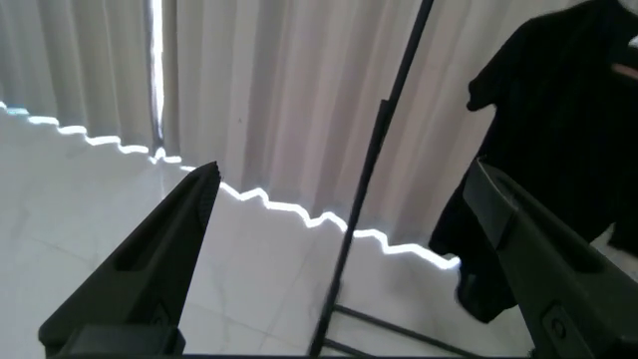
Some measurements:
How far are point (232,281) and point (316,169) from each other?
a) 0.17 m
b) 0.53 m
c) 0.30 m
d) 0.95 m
b) 0.53 m
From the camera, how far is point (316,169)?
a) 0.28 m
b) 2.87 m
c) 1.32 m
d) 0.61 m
c) 1.32 m
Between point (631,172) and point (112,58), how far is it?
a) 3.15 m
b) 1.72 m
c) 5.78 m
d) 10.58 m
b) 1.72 m
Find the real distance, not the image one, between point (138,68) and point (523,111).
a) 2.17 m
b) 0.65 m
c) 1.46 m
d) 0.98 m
c) 1.46 m
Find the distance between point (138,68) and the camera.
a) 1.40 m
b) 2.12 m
a) 1.40 m
